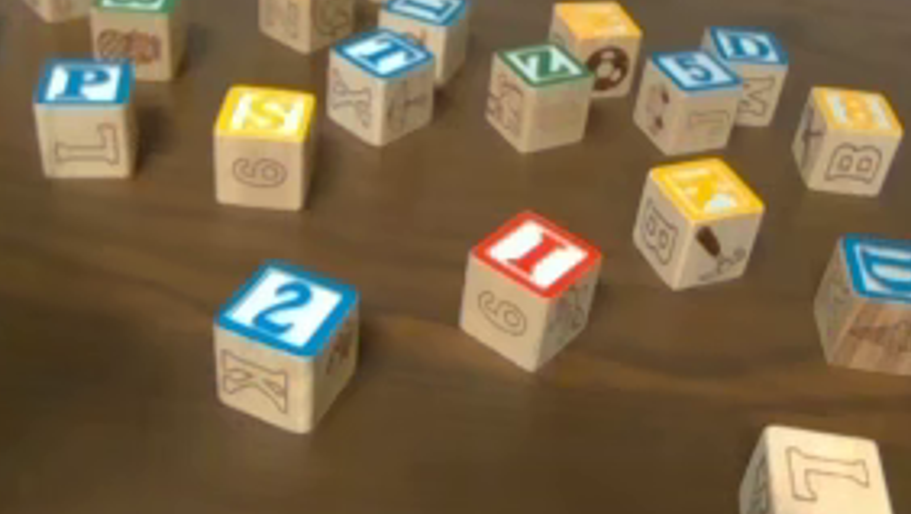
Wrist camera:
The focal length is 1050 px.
How far is it from the block seen at column 292, row 318 over to the yellow-faced cube seen at column 269, row 114? Reply in plain English. Roughly 98 mm in a straight line.
Does the block seen at column 292, row 318 measure wider than 24 mm across? True or false? true
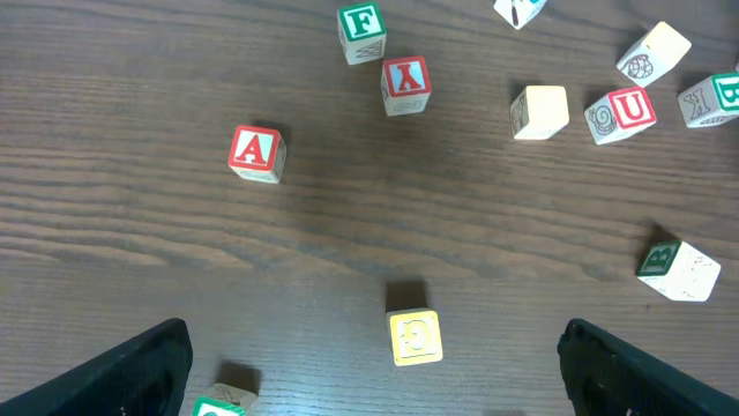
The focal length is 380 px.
How far is it from the block seen at column 678, row 270 over to the yellow-faced cube seen at column 411, row 324? Reply in plain English. Roughly 184 mm in a straight line.
